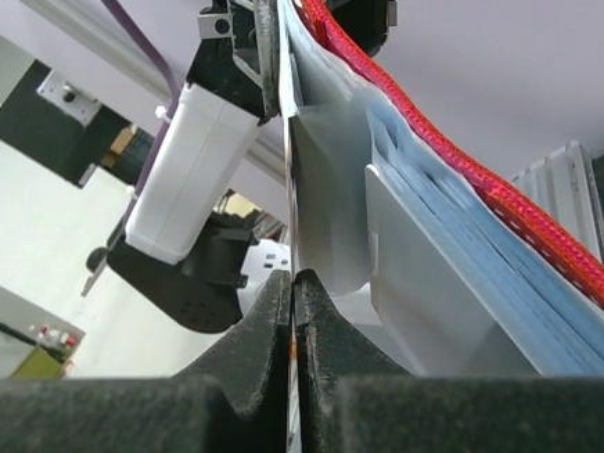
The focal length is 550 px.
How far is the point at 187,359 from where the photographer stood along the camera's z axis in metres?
2.846

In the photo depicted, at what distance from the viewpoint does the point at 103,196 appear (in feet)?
9.704

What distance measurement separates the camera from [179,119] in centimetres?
36.1

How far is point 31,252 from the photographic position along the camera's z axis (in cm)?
263.6

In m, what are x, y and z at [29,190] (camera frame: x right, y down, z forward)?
(-1.389, -0.184, 2.745)

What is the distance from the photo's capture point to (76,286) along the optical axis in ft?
8.836

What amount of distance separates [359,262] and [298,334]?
0.138ft

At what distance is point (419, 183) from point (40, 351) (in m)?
2.743

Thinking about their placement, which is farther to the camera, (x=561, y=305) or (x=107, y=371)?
(x=107, y=371)

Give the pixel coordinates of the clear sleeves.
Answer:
[455,254]

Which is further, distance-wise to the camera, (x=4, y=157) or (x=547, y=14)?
(x=4, y=157)

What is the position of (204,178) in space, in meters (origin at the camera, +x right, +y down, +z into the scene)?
(-0.071, -0.035, 0.394)

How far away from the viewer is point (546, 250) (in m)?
0.080

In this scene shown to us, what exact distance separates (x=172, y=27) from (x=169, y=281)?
37.0 centimetres

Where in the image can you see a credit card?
(299, 212)

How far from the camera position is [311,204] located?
0.422 ft

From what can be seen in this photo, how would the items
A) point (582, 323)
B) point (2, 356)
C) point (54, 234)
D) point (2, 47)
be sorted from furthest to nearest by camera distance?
point (2, 47), point (54, 234), point (2, 356), point (582, 323)

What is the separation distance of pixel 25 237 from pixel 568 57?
2644 millimetres

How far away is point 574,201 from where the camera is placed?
24.63 inches
